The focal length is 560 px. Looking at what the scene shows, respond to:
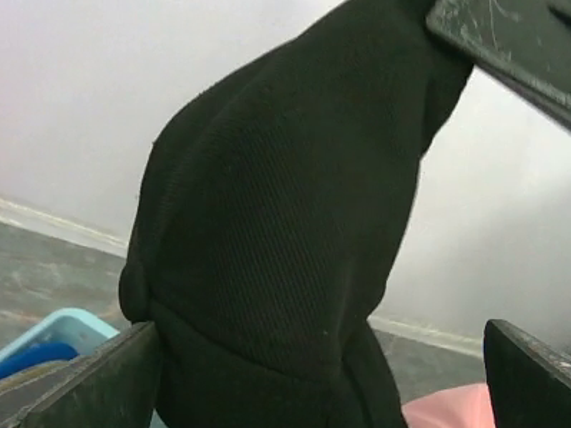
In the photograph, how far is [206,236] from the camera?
136 millimetres

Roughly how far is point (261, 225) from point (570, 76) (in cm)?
10.6

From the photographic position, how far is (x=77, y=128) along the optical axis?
56.4 centimetres

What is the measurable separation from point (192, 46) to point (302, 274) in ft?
1.409

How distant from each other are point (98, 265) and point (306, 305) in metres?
0.518

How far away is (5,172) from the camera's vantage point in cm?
59.2

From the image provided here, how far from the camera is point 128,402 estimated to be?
0.401 feet

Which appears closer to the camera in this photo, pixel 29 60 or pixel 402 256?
pixel 29 60

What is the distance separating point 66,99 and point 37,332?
238 millimetres

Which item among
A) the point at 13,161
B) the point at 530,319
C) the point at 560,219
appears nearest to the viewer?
the point at 13,161

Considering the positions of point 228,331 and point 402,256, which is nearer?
point 228,331

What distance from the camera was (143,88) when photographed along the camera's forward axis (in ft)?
1.777

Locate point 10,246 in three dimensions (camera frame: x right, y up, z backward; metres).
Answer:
(-0.273, -0.034, -0.577)

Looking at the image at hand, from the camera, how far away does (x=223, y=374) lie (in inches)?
5.15

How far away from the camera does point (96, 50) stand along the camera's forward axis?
0.524 metres

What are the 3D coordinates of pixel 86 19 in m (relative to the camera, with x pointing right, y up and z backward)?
(-0.170, 0.167, -0.510)

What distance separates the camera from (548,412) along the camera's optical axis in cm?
9.8

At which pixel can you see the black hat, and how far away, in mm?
(278, 278), 131 mm
